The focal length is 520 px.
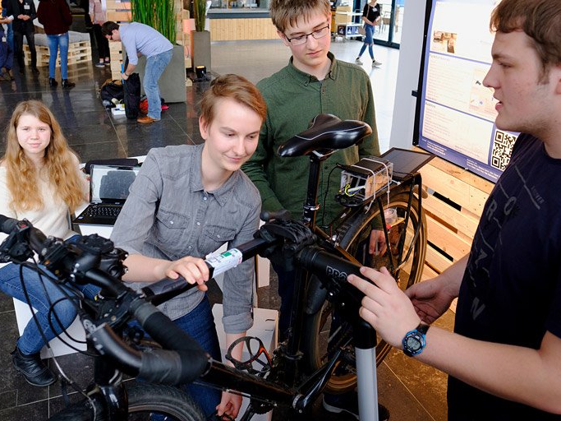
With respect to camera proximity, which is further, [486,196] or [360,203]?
[486,196]

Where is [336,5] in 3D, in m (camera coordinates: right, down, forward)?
(1.77, -6.52, 16.72)

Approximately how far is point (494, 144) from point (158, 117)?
573cm

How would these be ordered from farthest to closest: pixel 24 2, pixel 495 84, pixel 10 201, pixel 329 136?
pixel 24 2, pixel 10 201, pixel 329 136, pixel 495 84

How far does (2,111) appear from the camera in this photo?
773cm

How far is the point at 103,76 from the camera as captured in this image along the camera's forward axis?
10.4m

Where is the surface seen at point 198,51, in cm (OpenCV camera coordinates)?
(-159, -307, 1007)

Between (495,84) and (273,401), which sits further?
(273,401)

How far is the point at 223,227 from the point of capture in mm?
1828

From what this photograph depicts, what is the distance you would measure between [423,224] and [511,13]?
1.96 metres

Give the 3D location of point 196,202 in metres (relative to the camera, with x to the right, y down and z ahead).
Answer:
(-0.29, -0.03, 1.77)

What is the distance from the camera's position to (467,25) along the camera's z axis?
2650 millimetres

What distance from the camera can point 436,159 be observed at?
316cm

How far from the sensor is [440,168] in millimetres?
3070

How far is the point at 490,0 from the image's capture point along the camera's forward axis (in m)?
2.51

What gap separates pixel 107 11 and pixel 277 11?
8503 millimetres

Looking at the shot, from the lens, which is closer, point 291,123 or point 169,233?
point 169,233

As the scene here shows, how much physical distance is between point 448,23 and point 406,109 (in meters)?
0.83

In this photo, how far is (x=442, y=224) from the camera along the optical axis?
326 cm

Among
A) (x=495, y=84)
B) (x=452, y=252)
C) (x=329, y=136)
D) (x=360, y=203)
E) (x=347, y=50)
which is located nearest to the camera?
(x=495, y=84)

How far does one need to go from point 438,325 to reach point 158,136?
4.70 meters

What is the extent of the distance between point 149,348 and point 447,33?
236 centimetres

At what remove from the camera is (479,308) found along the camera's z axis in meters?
1.30
